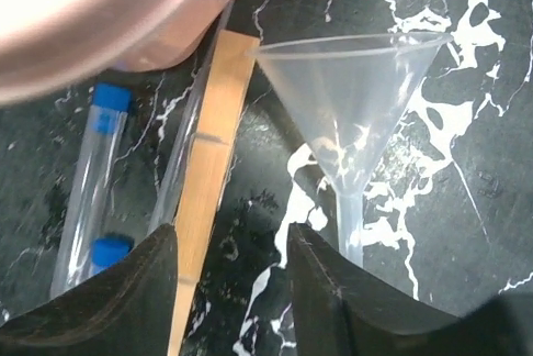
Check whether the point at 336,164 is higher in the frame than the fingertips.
Yes.
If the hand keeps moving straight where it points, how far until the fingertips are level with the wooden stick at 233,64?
6.3 centimetres.
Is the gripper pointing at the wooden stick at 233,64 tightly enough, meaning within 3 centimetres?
Yes.
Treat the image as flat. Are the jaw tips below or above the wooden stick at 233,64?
Below.
